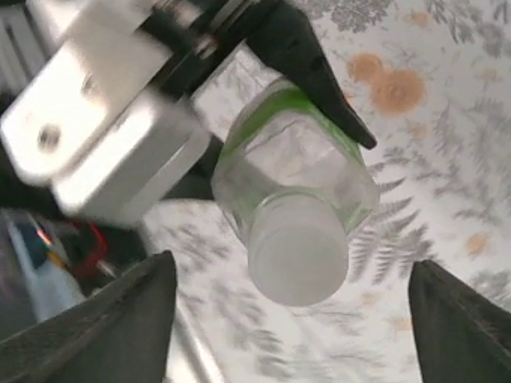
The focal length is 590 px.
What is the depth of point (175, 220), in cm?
54.0
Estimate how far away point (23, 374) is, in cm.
7.4
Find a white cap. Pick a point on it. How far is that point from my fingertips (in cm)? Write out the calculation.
Where the fingertips would meet: at (292, 270), depth ≈ 14.9 cm
White cap: at (298, 235), depth ≈ 18.1 cm
Ahead = object depth − fingertip depth = 18.1 − 14.9 = 3.2 cm
Right of the fingertips ≈ 0.2 cm
Down from the fingertips ≈ -0.7 cm
Straight-line distance = √(ahead² + right² + down²) = √(3.2² + 0.2² + (-0.7)²) = 3.3 cm
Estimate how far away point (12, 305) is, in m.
0.56
